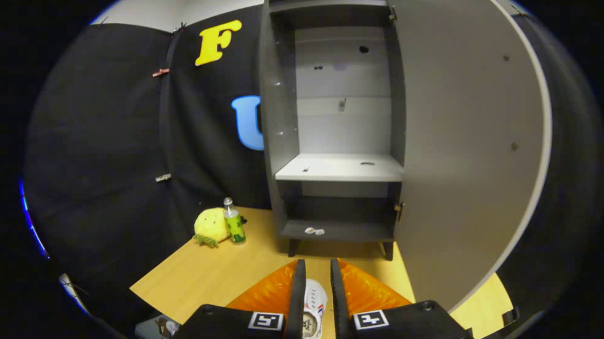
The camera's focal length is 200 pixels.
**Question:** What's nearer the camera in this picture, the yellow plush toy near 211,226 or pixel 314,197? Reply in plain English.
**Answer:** Closer: the yellow plush toy near 211,226

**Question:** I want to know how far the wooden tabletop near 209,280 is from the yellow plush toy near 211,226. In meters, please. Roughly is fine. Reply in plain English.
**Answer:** The distance is about 0.24 m.

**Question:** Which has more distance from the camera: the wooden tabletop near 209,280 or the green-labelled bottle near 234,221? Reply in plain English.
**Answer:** The green-labelled bottle, by depth.

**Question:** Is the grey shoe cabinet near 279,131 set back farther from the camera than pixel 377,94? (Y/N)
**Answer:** N

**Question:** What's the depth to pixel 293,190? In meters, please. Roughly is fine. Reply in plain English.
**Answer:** 0.69 m from the camera.

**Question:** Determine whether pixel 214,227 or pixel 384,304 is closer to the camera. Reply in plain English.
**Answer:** I'd say pixel 384,304.

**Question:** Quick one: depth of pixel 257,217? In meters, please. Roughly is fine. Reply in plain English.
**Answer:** 0.89 m or so.

